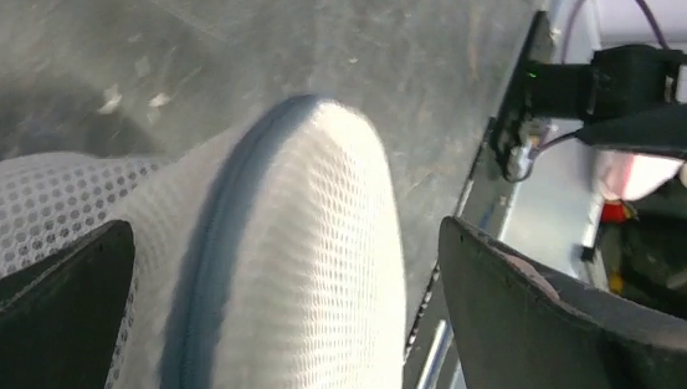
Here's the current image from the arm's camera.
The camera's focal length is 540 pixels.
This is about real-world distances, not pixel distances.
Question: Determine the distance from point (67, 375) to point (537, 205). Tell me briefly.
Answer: 721 mm

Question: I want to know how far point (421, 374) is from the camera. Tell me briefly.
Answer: 520 mm from the camera.

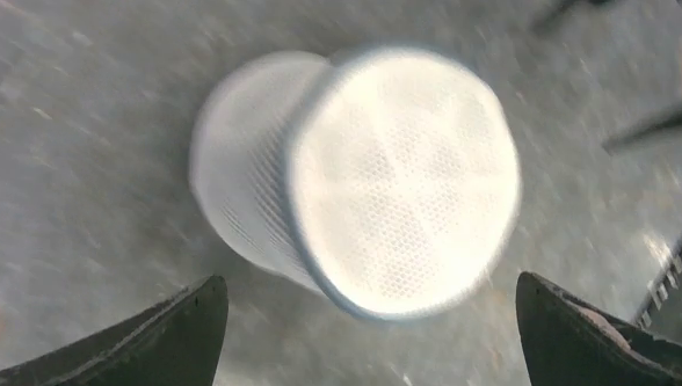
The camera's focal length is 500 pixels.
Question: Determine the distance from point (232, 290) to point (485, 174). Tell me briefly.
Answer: 202 mm

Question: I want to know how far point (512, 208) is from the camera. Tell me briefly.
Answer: 320 mm from the camera.

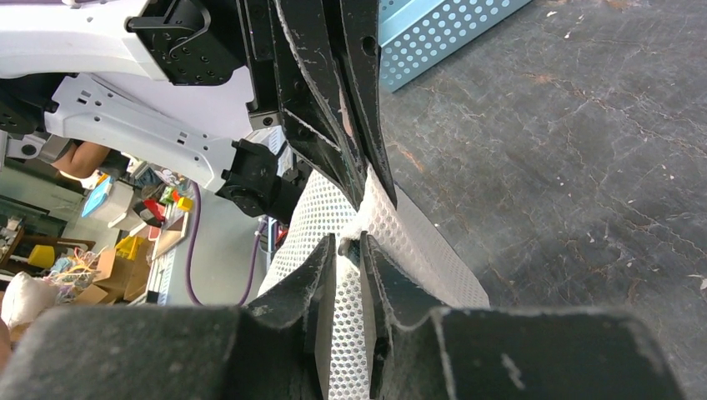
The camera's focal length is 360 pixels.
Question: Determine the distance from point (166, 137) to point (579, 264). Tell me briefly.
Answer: 451 mm

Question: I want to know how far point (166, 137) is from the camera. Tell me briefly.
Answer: 428 mm from the camera.

